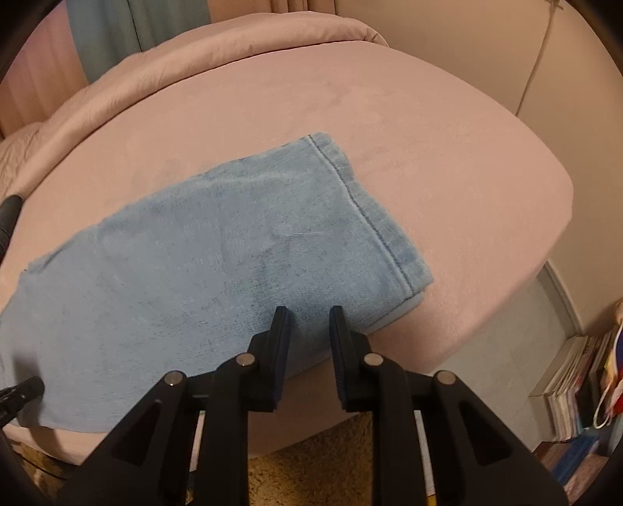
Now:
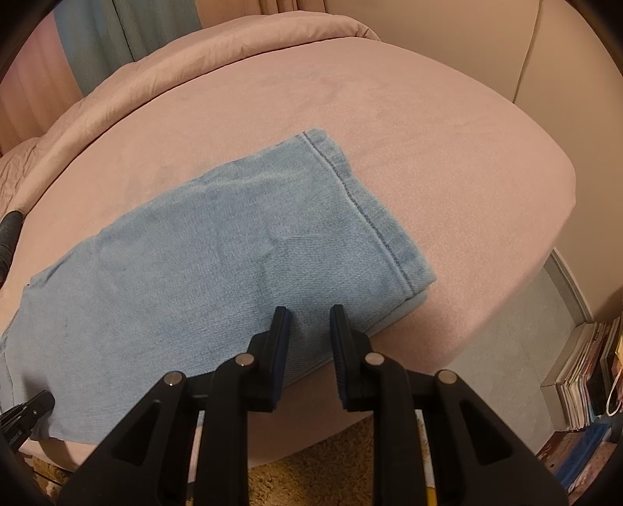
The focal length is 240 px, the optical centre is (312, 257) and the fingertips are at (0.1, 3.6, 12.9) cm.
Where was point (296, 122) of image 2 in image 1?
[302, 125]
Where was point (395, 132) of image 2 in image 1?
[398, 139]
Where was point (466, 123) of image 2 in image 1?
[468, 133]
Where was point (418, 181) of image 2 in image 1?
[418, 187]
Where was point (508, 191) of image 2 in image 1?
[507, 199]
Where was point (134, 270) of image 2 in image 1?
[136, 261]
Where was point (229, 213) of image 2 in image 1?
[234, 211]
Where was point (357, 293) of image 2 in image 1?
[356, 291]
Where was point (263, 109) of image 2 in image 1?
[269, 109]
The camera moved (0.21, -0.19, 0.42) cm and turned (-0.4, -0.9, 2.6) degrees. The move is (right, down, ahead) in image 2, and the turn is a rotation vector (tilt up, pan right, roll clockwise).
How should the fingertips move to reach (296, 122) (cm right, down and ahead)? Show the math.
In image 1: (302, 125)
Lens distortion: too large to triangulate
Depth ≈ 20.6 cm
Right of the camera ≈ -1.6 cm
Down from the camera ≈ -13.0 cm
Offset = (right, down, depth) - fingertips = (-1.6, -13.0, 20.6) - (0.1, 3.6, 12.9) = (-1.7, -16.6, 7.7) cm
Between the fingers? no
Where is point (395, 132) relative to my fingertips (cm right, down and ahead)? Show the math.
In image 1: (398, 139)
Lens distortion: too large to triangulate
Depth ≈ 18.8 cm
Right of the camera ≈ 7.6 cm
Down from the camera ≈ -11.3 cm
Offset = (right, down, depth) - fingertips = (7.6, -11.3, 18.8) - (0.1, 3.6, 12.9) = (7.5, -14.9, 5.9) cm
Between the fingers? no
